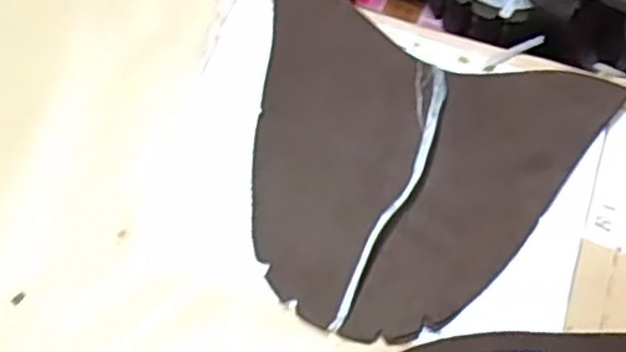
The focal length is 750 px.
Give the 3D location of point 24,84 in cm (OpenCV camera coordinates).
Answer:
(-21.7, -6.9, 57.7)

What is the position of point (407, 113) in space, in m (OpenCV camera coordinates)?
(0.069, -0.046, 0.547)

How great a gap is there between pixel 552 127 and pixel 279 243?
21.7 cm

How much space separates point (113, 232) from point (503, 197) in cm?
27.8

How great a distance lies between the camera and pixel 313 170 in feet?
1.800

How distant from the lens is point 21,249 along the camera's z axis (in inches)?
21.00

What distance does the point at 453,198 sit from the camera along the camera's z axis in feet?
1.751

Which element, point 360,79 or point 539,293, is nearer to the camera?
point 539,293

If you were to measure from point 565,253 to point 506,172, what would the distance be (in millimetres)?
70

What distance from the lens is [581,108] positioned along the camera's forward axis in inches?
21.56

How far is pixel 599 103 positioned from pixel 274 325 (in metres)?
0.285

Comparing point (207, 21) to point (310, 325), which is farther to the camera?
point (207, 21)

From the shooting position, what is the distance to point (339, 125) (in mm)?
558

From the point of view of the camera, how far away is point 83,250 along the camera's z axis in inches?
21.00

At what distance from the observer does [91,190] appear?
553 millimetres

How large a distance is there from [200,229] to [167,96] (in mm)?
110

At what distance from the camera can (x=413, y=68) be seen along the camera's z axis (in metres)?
0.557

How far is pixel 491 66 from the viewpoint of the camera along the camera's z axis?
1.872ft

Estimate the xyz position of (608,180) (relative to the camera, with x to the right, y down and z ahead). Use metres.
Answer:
(0.214, 0.003, 0.536)

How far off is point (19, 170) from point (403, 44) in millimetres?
299
